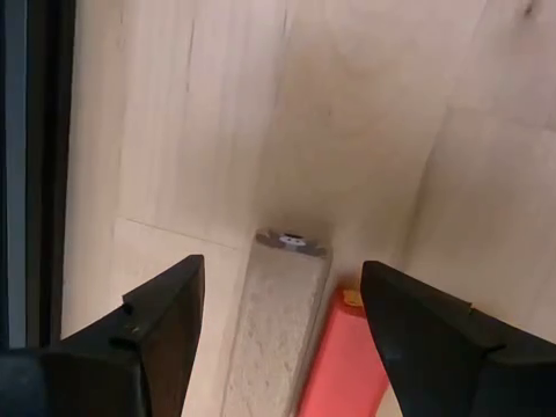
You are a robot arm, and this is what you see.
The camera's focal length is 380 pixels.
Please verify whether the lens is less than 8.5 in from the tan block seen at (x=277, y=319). Yes
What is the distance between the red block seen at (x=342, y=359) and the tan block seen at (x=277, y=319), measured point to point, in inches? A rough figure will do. 1 in
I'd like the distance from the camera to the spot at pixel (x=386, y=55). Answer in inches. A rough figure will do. 4 in
